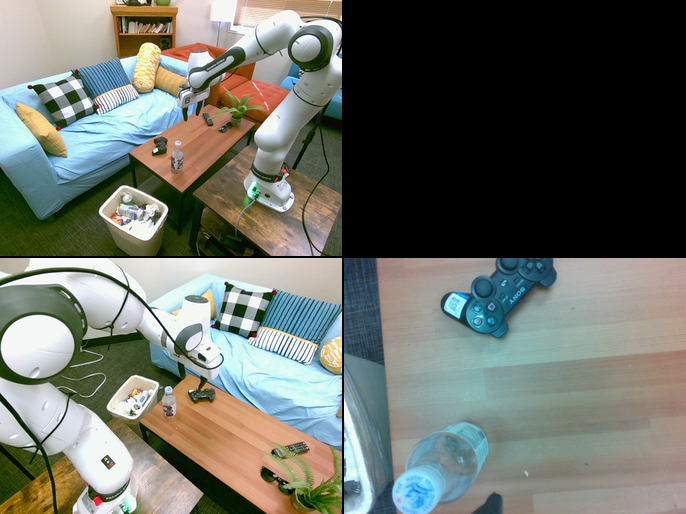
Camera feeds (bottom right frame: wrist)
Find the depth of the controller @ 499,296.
approx. 40.0 cm
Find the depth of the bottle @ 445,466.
approx. 26.9 cm
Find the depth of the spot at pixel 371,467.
approx. 53.4 cm
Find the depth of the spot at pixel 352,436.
approx. 51.2 cm
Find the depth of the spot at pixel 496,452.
approx. 43.1 cm
